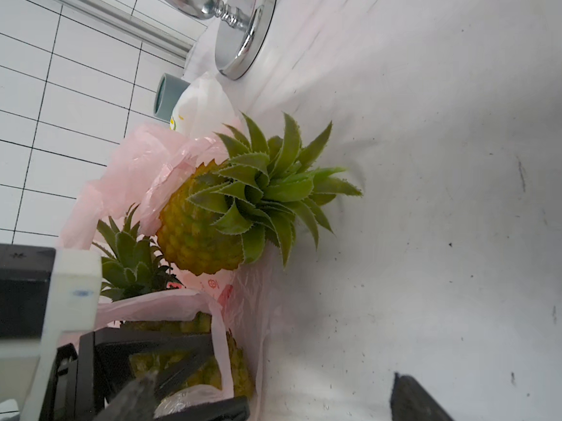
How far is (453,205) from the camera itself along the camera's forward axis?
183mm

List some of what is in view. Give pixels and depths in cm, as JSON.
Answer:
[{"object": "pineapple", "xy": [195, 232], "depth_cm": 26.4}]

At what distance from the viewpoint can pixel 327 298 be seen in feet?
0.807

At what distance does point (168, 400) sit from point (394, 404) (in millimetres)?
192

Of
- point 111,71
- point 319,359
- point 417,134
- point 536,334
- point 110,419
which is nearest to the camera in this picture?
point 110,419

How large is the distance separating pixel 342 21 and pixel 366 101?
9.9cm

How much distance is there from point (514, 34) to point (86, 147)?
781mm

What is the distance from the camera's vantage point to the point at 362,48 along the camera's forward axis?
0.272 m

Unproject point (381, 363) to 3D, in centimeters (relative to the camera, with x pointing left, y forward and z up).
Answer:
(-6.0, 19.9, -8.7)

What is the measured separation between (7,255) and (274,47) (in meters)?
0.354

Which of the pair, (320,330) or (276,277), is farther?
(276,277)

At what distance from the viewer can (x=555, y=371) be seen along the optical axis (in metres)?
0.135

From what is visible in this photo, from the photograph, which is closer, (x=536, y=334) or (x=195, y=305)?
(x=536, y=334)

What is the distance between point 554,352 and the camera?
0.136 meters

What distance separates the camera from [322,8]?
337 mm

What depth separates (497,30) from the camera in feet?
0.602

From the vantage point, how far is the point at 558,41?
0.518 ft

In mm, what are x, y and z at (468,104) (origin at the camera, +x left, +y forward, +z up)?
(-106, 188, 56)
